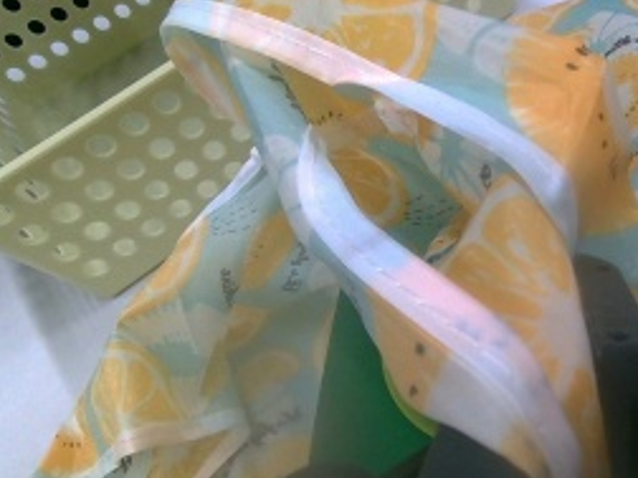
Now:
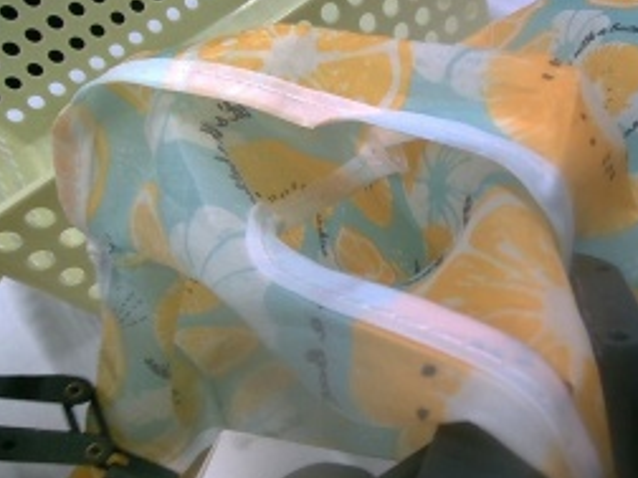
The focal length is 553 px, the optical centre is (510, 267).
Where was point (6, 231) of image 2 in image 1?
[0, 202]
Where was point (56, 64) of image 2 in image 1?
[59, 22]
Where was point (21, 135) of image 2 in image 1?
[22, 95]
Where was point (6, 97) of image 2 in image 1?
[6, 55]
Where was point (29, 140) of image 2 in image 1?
[30, 101]
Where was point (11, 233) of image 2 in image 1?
[5, 205]
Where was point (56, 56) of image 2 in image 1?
[59, 14]
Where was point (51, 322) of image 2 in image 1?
[47, 294]
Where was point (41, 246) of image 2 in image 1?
[34, 220]
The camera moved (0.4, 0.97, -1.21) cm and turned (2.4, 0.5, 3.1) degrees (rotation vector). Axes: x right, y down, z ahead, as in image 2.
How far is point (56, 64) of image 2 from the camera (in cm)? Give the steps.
Match in image 1: (59, 22)
Lens distortion: small
Corrected for the turn = (59, 22) rotated by (-2.4, -0.5, -3.1) degrees = (47, 72)
Parallax in x = 47 - 56 = -9 px, too small to triangulate
Estimated depth ≈ 35.4 cm
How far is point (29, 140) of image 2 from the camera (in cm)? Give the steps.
Match in image 1: (30, 101)
Lens distortion: small
Corrected for the turn = (30, 101) rotated by (-2.4, -0.5, -3.1) degrees = (19, 151)
Parallax in y = 151 - 140 = 11 px
Pixels from centre = 151 - 267 = -116 px
Depth = (focal length · move down - pixels from centre · move ahead) / parallax = (553 · 0.97 - (-116) · (-1.21)) / 11 = (536.41 - 140.36) / 11 = 396.05 / 11 = 36.0 cm
